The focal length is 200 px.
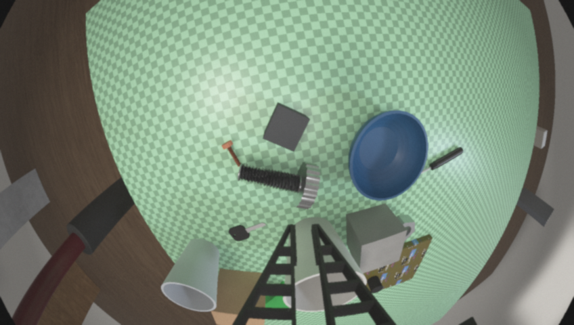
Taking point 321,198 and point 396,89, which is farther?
point 321,198

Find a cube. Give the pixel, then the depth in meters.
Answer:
(374, 237), 0.200 meters

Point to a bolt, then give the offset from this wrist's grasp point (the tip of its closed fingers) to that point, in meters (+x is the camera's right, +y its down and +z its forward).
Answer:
(287,181), offset (-0.010, -0.021, 0.076)

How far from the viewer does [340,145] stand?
213 millimetres

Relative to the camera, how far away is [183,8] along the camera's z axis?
142 millimetres

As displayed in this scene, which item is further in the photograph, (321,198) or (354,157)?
(321,198)

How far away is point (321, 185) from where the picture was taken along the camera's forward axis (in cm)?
23.1

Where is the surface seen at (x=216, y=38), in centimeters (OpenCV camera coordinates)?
(-7.0, -12.4, 16.1)

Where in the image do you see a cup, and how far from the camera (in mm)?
(309, 269), 161 mm

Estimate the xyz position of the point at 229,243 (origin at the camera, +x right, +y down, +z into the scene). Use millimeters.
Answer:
(-83, 116, 258)

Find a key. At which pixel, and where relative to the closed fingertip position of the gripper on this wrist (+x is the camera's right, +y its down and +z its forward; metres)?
(243, 231), offset (-0.068, 0.051, 0.130)

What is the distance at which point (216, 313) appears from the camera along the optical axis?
0.205 m

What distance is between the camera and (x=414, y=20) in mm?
157

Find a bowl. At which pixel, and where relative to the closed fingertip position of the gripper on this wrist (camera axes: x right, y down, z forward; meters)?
(388,154), offset (0.112, -0.049, 0.101)

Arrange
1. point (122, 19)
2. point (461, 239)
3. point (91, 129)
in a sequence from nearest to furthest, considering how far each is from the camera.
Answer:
1. point (122, 19)
2. point (461, 239)
3. point (91, 129)

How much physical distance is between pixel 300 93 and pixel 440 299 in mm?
946

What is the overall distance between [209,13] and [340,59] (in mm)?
144

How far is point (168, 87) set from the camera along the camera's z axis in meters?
0.174

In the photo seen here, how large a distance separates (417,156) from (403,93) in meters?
0.076

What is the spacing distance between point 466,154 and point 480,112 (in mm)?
78

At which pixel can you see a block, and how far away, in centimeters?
(285, 126), 17.3 centimeters

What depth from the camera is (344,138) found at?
210 millimetres

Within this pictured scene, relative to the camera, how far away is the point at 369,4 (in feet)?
0.499
